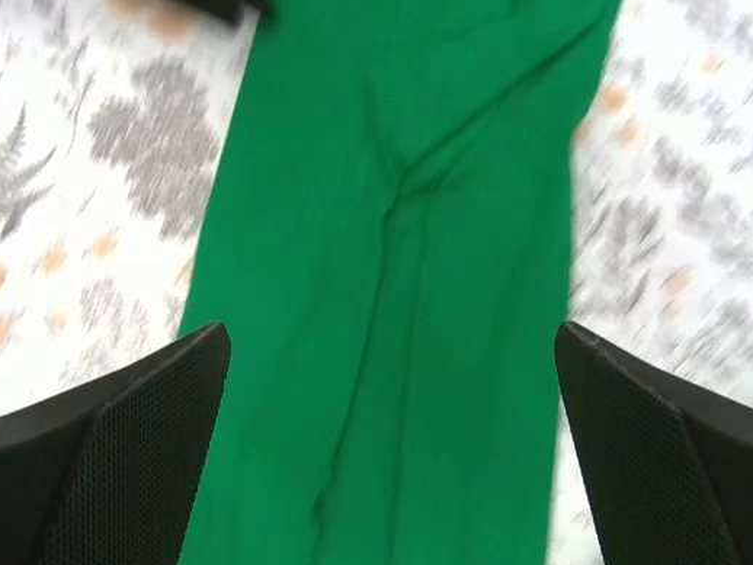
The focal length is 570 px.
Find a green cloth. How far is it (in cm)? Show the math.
Pixel: (384, 262)
Endpoints: (203, 230), (567, 283)
Apparent span = sqrt((567 - 203)**2 + (283 - 230)**2) = 368 px
Actual span ~ 23.2 cm
Distance = focal length * actual span / apparent span = 570 * 23.2 / 368 = 35.9 cm
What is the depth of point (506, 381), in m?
0.342
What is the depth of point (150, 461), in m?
0.102
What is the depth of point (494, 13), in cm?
37.9
